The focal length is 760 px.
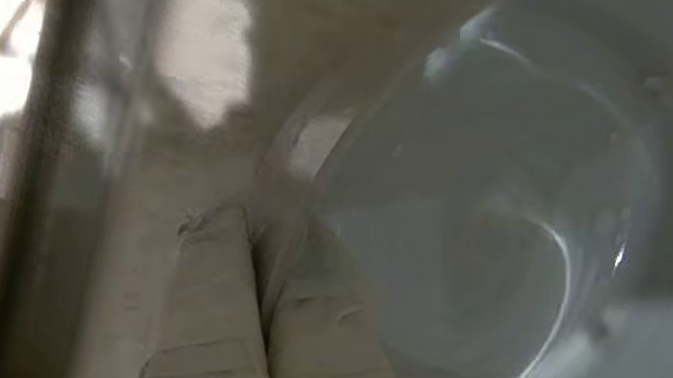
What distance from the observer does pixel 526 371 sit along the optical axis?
0.657 ft

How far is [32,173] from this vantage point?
0.34m

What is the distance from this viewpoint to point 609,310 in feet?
0.66

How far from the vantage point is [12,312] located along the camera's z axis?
0.34 m

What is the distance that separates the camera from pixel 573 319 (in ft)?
0.66

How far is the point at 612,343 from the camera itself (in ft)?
0.66

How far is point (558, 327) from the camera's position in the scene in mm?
200

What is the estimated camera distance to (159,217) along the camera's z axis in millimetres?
157

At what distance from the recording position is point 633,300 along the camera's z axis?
0.20 meters
